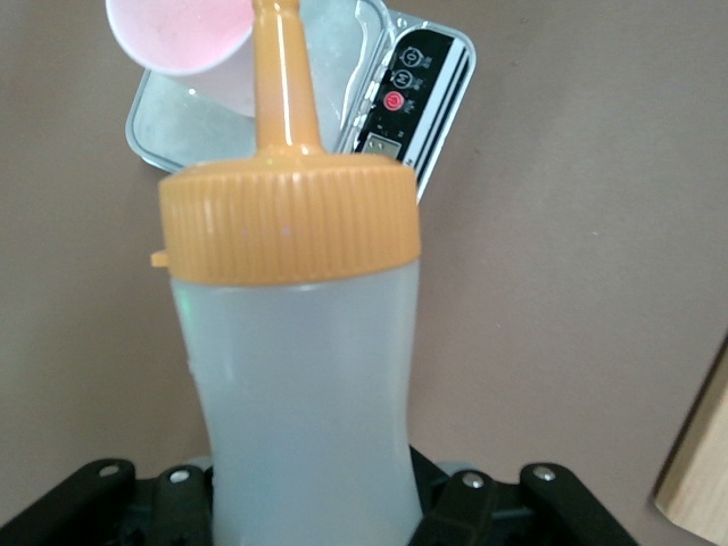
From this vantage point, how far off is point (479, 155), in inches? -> The camera is 11.2 in from point (479, 155).
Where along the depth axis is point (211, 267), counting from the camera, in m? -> Around 0.069 m.
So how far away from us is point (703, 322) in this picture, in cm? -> Approximately 26.0 cm.
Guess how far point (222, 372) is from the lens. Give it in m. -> That's 0.076 m.
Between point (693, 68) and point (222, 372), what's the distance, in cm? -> Roughly 32.0 cm.
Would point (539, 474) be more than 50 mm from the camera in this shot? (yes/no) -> yes
